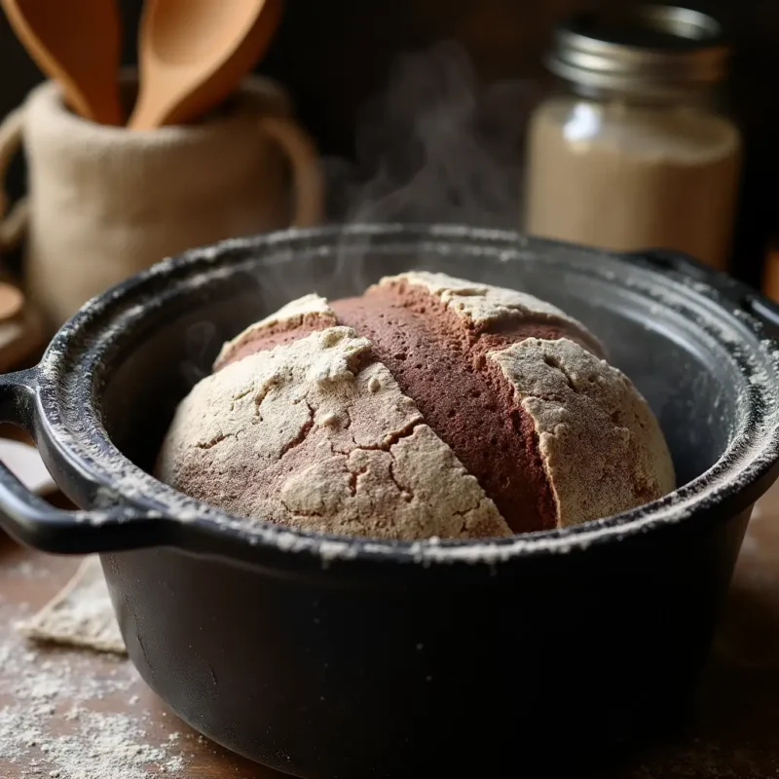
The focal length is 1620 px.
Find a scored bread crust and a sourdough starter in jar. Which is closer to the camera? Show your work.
Scored bread crust: pixel (379, 439), depth ≈ 54.2 cm
Sourdough starter in jar: pixel (636, 141), depth ≈ 77.4 cm
Depths: 54.2 < 77.4
Closer to the camera: scored bread crust
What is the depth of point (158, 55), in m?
0.768
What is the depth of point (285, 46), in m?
0.877
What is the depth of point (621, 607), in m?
0.509
